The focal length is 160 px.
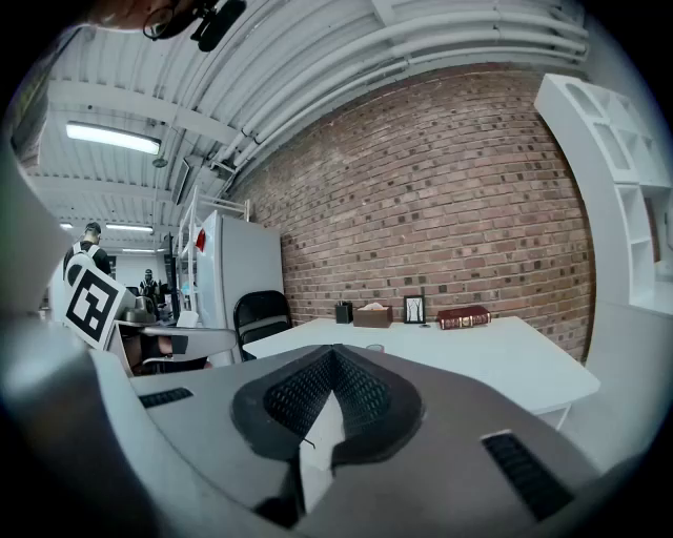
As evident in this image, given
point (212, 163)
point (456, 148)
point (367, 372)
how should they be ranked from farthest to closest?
point (212, 163) > point (456, 148) > point (367, 372)

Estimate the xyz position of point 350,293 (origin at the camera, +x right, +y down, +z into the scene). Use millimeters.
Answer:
(96, 178, 1051)

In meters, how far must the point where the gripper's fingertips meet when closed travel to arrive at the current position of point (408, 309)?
0.842

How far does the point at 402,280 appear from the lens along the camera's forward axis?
2.868 ft

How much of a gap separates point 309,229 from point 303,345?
87.0 cm

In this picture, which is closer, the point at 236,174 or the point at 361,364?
the point at 361,364

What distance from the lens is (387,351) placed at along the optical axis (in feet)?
1.777

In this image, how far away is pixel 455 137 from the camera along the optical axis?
668mm

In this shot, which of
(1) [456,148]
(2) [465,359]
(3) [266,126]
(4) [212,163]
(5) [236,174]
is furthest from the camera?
(5) [236,174]

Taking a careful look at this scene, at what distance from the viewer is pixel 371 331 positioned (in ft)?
2.540

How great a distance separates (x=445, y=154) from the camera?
717 millimetres

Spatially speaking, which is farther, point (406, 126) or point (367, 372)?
point (406, 126)

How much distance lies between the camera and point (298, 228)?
1.322 m

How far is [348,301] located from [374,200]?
0.682 m

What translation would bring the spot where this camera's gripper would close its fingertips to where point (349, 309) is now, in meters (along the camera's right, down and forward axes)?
(0.092, 0.216, 0.884)

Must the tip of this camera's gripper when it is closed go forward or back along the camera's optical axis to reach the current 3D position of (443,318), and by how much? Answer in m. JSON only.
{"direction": "forward", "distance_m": 0.519}

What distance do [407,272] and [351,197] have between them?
62.5 cm

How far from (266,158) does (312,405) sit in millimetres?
2339

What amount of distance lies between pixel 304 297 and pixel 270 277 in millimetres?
312

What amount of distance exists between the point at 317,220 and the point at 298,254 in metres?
0.329

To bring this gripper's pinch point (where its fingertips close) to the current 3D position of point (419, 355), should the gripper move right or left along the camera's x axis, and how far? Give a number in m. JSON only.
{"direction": "right", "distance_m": 0.286}

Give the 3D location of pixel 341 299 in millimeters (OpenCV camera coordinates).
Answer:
(35, 228, 1089)

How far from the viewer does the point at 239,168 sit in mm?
1724

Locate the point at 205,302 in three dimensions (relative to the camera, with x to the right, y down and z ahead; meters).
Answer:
(-0.949, 0.256, 0.963)

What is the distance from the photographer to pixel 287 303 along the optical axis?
124.0 centimetres

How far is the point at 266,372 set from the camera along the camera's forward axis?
0.066 meters

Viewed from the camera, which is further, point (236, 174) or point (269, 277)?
point (236, 174)
